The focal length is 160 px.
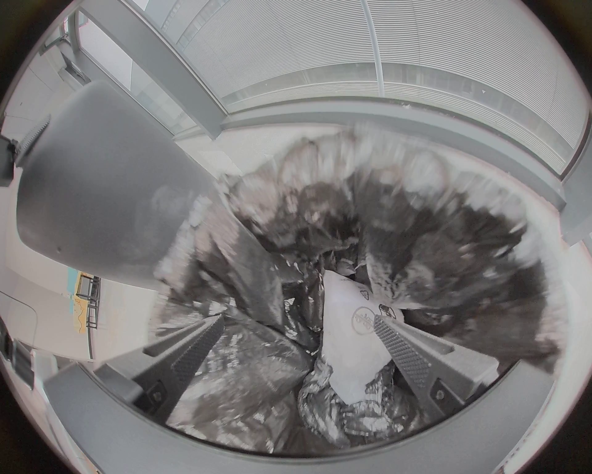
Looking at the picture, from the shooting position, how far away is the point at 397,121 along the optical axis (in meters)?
0.317

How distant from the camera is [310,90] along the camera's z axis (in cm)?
47.3

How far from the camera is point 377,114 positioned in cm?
33.8

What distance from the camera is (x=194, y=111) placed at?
0.631 metres

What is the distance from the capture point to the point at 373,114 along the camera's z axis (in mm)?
346
